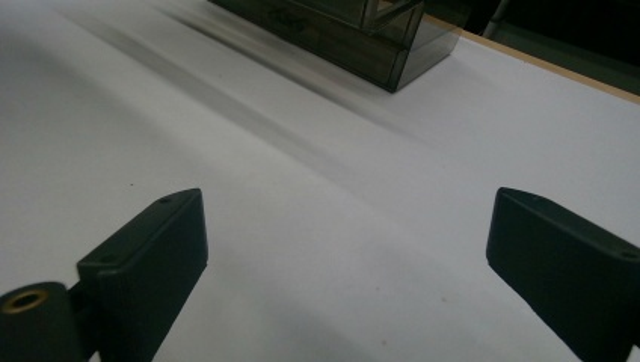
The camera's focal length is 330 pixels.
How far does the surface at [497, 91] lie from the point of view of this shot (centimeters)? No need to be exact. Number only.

30

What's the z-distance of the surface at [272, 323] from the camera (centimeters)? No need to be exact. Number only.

13

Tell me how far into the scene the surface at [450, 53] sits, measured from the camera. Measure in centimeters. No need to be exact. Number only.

34

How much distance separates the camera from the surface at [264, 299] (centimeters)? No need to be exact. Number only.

13

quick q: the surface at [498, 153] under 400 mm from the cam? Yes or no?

yes

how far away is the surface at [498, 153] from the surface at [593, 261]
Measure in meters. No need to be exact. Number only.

0.19

